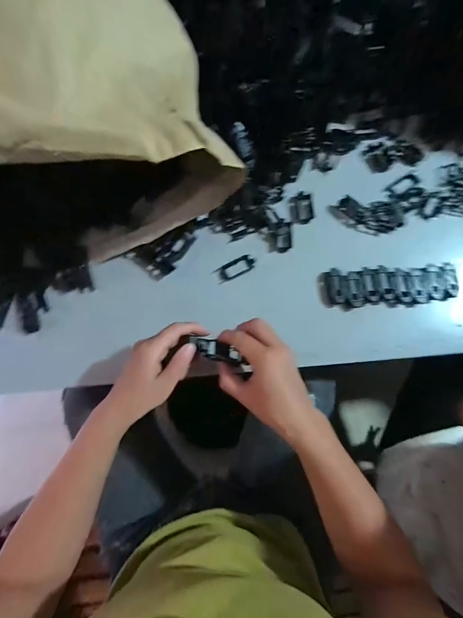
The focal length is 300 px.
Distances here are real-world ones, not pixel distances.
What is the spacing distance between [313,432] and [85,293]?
1.133 ft

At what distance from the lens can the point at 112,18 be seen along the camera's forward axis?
0.893ft

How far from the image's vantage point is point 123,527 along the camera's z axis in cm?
44.6

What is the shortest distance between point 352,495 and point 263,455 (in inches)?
9.10

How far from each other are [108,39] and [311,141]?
295mm

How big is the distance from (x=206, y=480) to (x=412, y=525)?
307mm

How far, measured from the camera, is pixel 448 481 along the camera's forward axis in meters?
0.38

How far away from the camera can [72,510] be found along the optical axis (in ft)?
0.98

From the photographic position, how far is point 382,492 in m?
0.47

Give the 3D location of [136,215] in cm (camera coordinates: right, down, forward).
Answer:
(-12.8, -12.7, 40.2)

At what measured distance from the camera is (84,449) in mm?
313

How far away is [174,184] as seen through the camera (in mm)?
393

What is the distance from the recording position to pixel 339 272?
0.41 meters

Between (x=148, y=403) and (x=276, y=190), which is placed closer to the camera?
(x=148, y=403)

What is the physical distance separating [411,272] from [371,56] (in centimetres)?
31.0

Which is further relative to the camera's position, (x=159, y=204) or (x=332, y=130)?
(x=332, y=130)

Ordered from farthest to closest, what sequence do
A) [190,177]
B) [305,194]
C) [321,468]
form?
[305,194], [190,177], [321,468]

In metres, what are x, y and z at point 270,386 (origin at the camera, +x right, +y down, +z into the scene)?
(0.037, 0.076, 0.288)

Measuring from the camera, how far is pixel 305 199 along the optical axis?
1.430ft

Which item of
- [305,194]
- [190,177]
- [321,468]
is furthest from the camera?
[305,194]

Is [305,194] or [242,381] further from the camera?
[305,194]

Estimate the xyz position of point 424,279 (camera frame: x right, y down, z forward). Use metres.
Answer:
(0.264, -0.041, 0.407)

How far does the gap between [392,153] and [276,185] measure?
0.620 feet
